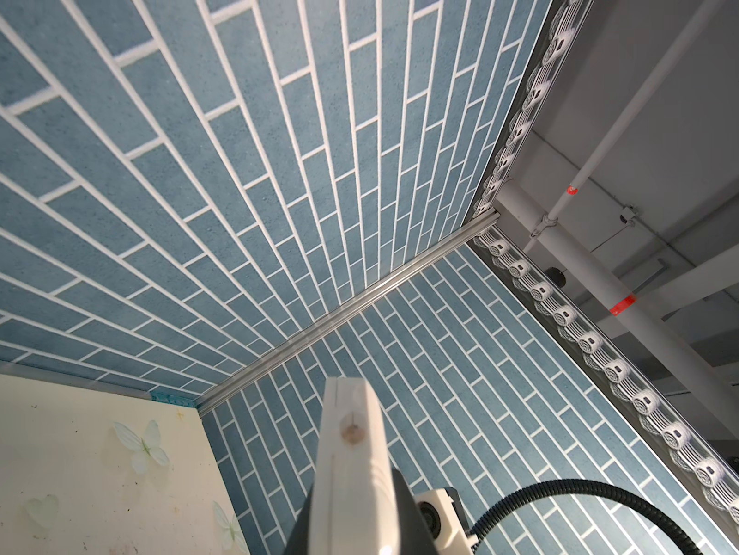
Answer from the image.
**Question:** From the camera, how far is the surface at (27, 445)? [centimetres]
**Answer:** I'd say 31.2 centimetres.

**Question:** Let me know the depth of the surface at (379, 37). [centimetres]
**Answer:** 36.2 centimetres.

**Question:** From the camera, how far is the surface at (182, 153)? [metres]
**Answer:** Roughly 0.322 metres from the viewpoint.

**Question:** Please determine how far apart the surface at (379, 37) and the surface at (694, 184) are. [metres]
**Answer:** Looks like 2.803 metres.

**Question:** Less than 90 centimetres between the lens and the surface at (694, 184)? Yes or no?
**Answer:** no

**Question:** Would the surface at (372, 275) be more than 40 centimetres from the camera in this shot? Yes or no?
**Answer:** yes

